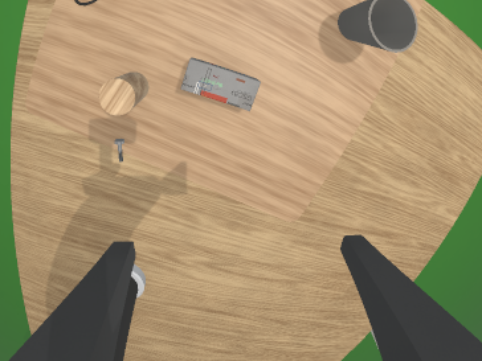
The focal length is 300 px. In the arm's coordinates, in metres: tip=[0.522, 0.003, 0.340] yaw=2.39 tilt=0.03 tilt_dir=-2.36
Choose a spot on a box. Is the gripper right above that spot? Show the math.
Box: at (220, 83)
Where the gripper would land: (217, 99)
Gap right in the image ≈ 0.003 m
Gap up in the image ≈ 0.018 m
Image right, in the arm's axes = (cos(yaw), sin(yaw)) = (cos(2.39), sin(2.39)) = (-0.731, 0.683)
Image up, in the arm's axes = (-sin(yaw), cos(yaw)) = (-0.683, -0.731)
Move = gap right × image right + gap up × image up = 0.003 × (-0.731, 0.683) + 0.018 × (-0.683, -0.731) = (-0.014, -0.011) m
Goal = tip + move = (0.522, 0.003) + (-0.014, -0.011) = (0.508, -0.008) m
Distance to move = √((-0.014)² + (-0.011)²) = 0.018 m
Lined up (within 0.02 m)? 0.018 < 0.02, so yes
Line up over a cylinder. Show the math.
Cylinder: at (123, 93)
Where the gripper would land: (217, 99)
Gap right in the image ≈ -0.100 m
Gap up in the image ≈ 0.018 m
Image right, in the arm's axes = (cos(yaw), sin(yaw)) = (cos(2.39), sin(2.39)) = (-0.731, 0.683)
Image up, in the arm's axes = (-sin(yaw), cos(yaw)) = (-0.683, -0.731)
Move = gap right × image right + gap up × image up = -0.100 × (-0.731, 0.683) + 0.018 × (-0.683, -0.731) = (0.061, -0.081) m
Goal = tip + move = (0.522, 0.003) + (0.061, -0.081) = (0.583, -0.078) m
Distance to move = √(0.061² + (-0.081)²) = 0.101 m
Lined up already (within 0.02 m)? 0.101 ≥ 0.02, so no
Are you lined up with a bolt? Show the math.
Bolt: at (119, 148)
Where the gripper would land: (217, 99)
Gap right in the image ≈ -0.134 m
Gap up in the image ≈ -0.069 m
Image right, in the arm's axes = (cos(yaw), sin(yaw)) = (cos(2.39), sin(2.39)) = (-0.731, 0.683)
Image up, in the arm's axes = (-sin(yaw), cos(yaw)) = (-0.683, -0.731)
Move = gap right × image right + gap up × image up = -0.134 × (-0.731, 0.683) + (-0.069) × (-0.683, -0.731) = (0.145, -0.041) m
Goal = tip + move = (0.522, 0.003) + (0.145, -0.041) = (0.667, -0.038) m
Distance to move = √(0.145² + (-0.041)²) = 0.151 m
Lined up (within 0.02 m)? 0.151 ≥ 0.02, so no
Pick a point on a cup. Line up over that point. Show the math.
Cup: at (385, 21)
Where the gripper would land: (217, 99)
Gap right in the image ≈ 0.207 m
Gap up in the image ≈ 0.110 m
Image right, in the arm's axes = (cos(yaw), sin(yaw)) = (cos(2.39), sin(2.39)) = (-0.731, 0.683)
Image up, in the arm's axes = (-sin(yaw), cos(yaw)) = (-0.683, -0.731)
Move = gap right × image right + gap up × image up = 0.207 × (-0.731, 0.683) + 0.110 × (-0.683, -0.731) = (-0.226, 0.061) m
Goal = tip + move = (0.522, 0.003) + (-0.226, 0.061) = (0.296, 0.064) m
Distance to move = √((-0.226)² + 0.061²) = 0.234 m
Lined up already (within 0.02 m)? 0.234 ≥ 0.02, so no
